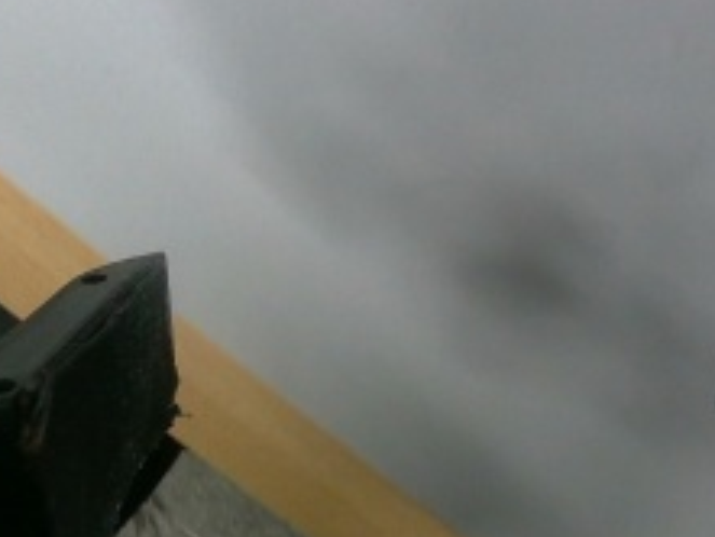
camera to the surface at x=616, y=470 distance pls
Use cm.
~15.6 centimetres

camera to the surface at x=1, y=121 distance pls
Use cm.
~14.7 centimetres

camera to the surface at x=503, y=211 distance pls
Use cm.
~13.6 centimetres

